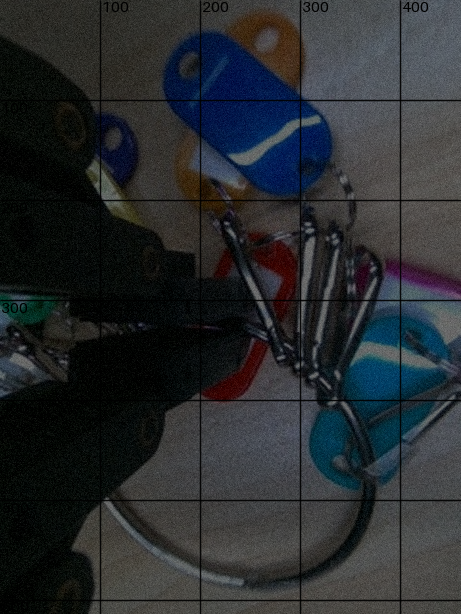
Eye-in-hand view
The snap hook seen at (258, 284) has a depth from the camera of 8.7 cm.
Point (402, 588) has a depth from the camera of 11.0 cm.
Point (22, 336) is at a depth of 12.2 cm.
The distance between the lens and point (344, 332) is 8.5 cm.
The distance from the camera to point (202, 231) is 11.1 cm.
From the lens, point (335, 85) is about 9.3 cm away.
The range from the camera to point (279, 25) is 9.4 cm.
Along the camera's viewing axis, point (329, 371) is 8.5 cm out.
